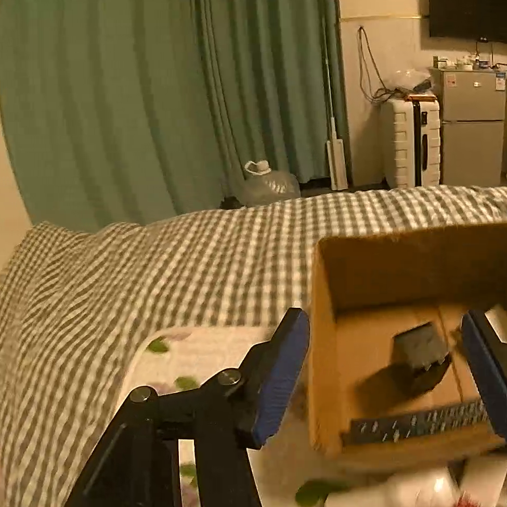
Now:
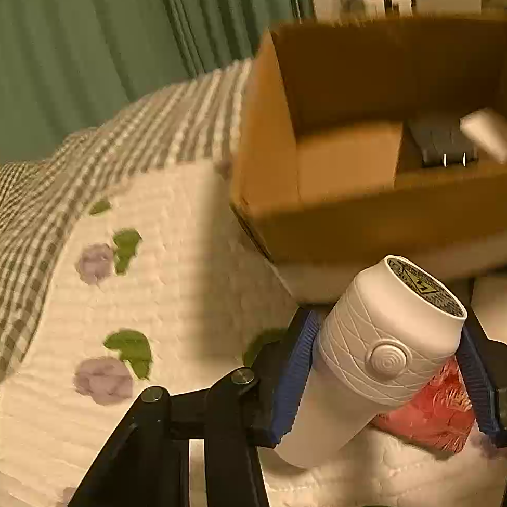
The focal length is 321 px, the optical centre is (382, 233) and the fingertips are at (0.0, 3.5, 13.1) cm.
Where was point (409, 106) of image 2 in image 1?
[432, 298]
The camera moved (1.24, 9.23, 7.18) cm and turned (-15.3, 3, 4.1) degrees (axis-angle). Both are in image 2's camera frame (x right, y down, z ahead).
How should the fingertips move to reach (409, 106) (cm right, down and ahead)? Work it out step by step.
Same point in image 1: (432, 298)
Lens distortion: too large to triangulate
Depth by eye ≈ 28.9 cm
Right of the camera ≈ 2.6 cm
Down from the camera ≈ -12.1 cm
Offset = (right, down, depth) - fingertips = (2.6, -12.1, 28.9) - (0.0, 3.5, 13.1) = (2.6, -15.6, 15.8) cm
Between the fingers? no
